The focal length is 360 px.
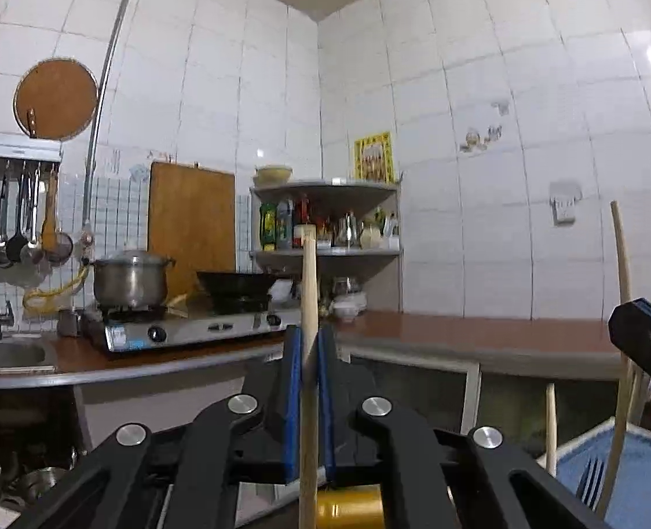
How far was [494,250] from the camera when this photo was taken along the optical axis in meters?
1.452

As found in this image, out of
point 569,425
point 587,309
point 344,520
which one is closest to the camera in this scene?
point 344,520

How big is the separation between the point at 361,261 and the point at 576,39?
1594mm

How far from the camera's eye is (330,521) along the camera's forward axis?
118mm

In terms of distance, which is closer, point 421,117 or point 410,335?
point 410,335

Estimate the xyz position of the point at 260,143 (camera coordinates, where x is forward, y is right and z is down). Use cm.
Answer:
(179.0, -33.7, -63.5)

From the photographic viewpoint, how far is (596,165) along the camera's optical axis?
3.658ft

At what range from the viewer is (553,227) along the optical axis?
4.166 feet

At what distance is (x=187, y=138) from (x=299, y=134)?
738 millimetres

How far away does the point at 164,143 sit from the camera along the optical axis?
1.378m

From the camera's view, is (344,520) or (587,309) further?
(587,309)

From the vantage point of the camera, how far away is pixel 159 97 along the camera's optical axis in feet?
4.410

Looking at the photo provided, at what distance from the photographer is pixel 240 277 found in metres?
1.224

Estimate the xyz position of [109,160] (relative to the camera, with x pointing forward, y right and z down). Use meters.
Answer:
(1.195, -0.856, -0.408)

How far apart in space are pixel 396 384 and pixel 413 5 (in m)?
1.974

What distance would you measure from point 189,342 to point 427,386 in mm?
739

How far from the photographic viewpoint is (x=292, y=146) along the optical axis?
1.956m

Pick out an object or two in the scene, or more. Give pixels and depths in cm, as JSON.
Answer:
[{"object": "yellow container", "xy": [345, 516], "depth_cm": 12.0}, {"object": "sticks", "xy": [308, 285], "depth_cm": 13.9}]
